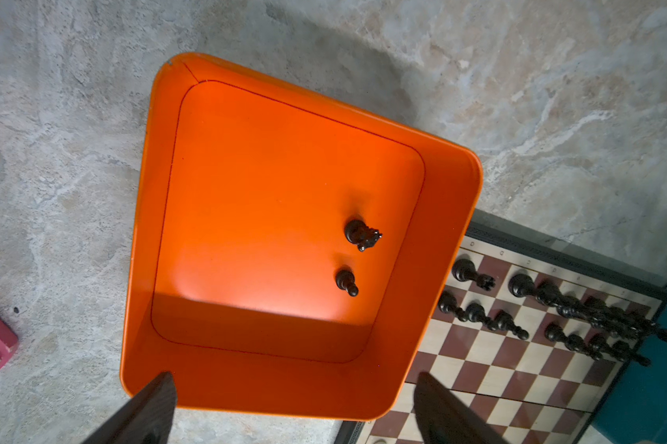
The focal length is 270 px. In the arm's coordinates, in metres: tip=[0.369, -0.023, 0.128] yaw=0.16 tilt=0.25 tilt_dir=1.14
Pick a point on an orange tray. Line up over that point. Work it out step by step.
Orange tray: pixel (266, 162)
Where the gripper would land: (269, 261)
Gap right in the picture ≈ -0.002 m
Gap up in the picture ≈ 0.070 m
Picture right, in the arm's axes = (cos(yaw), sin(yaw)) = (cos(0.16), sin(0.16)) = (0.987, 0.159)
Picture up, in the arm's axes = (-sin(yaw), cos(yaw)) = (-0.159, 0.987)
Move = gap right · picture right + gap up · picture up = -0.002 · (0.987, 0.159) + 0.070 · (-0.159, 0.987) = (-0.013, 0.069) m
Goal = tip + move = (0.369, -0.023) + (-0.013, 0.069) = (0.356, 0.046) m
Distance to move = √((-0.013)² + 0.069²) = 0.070 m
Lined up already (within 0.02 m)? 0.070 ≥ 0.02, so no
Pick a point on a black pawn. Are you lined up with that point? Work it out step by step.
Black pawn: pixel (503, 320)
Where the gripper would land: (269, 261)
Gap right in the picture ≈ 0.204 m
Gap up in the picture ≈ -0.056 m
Picture right, in the arm's axes = (cos(yaw), sin(yaw)) = (cos(0.16), sin(0.16)) = (0.987, 0.159)
Picture up, in the arm's axes = (-sin(yaw), cos(yaw)) = (-0.159, 0.987)
Move = gap right · picture right + gap up · picture up = 0.204 · (0.987, 0.159) + (-0.056) · (-0.159, 0.987) = (0.210, -0.023) m
Goal = tip + move = (0.369, -0.023) + (0.210, -0.023) = (0.579, -0.046) m
Distance to move = √(0.210² + (-0.023)²) = 0.211 m
Lined up (within 0.02 m)? 0.211 ≥ 0.02, so no
